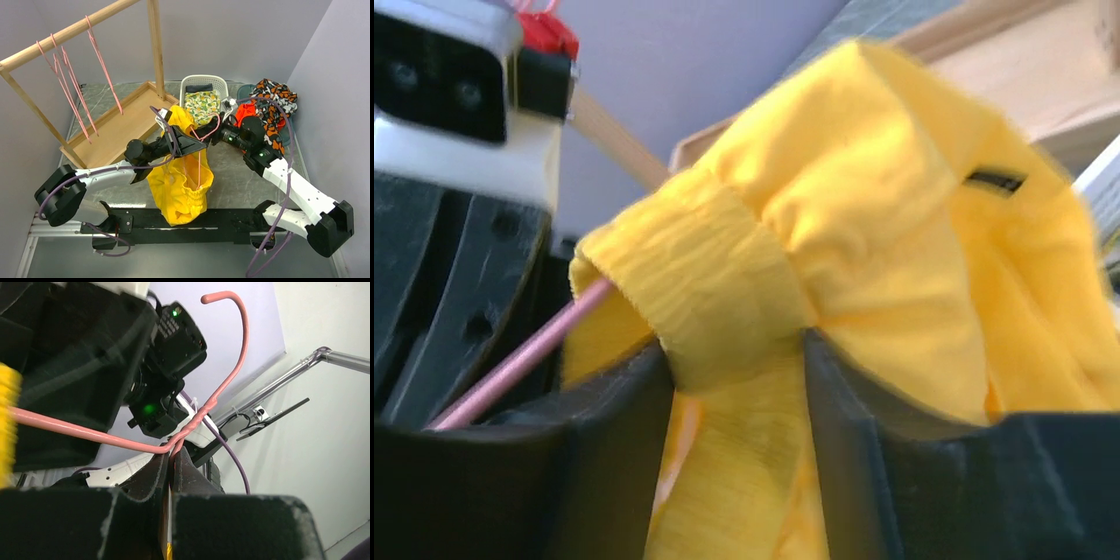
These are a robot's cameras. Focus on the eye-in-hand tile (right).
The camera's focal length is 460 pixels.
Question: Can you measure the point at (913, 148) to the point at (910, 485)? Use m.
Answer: 0.132 m.

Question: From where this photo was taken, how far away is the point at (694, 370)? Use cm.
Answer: 13.4 cm.

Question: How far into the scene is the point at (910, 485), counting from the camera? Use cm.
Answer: 5.0 cm.

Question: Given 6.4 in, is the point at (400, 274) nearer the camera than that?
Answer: Yes.

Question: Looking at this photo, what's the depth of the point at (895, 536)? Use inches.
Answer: 2.3 in.

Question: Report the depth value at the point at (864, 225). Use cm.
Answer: 14.9 cm.

